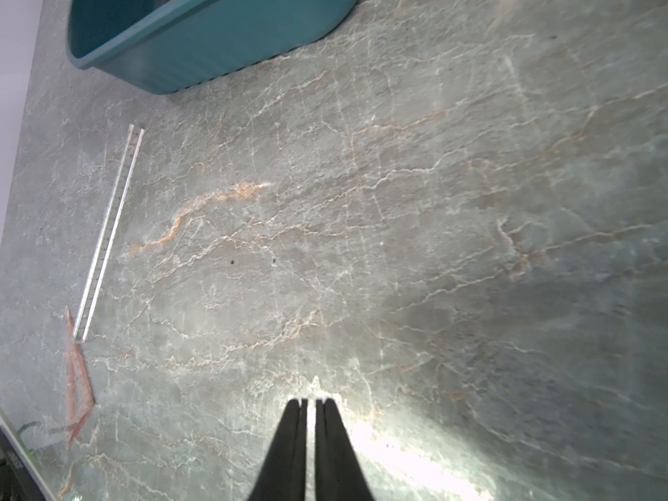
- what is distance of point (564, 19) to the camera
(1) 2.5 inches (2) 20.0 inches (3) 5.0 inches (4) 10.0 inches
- (3) 5.0 inches
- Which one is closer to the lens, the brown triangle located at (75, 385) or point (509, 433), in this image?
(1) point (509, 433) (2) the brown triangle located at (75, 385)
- (1) point (509, 433)
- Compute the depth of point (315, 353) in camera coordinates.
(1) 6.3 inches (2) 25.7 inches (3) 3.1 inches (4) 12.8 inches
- (1) 6.3 inches
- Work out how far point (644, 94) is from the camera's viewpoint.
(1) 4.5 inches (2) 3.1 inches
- (1) 4.5 inches
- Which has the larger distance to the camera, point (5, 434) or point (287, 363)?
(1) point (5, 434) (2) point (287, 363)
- (1) point (5, 434)
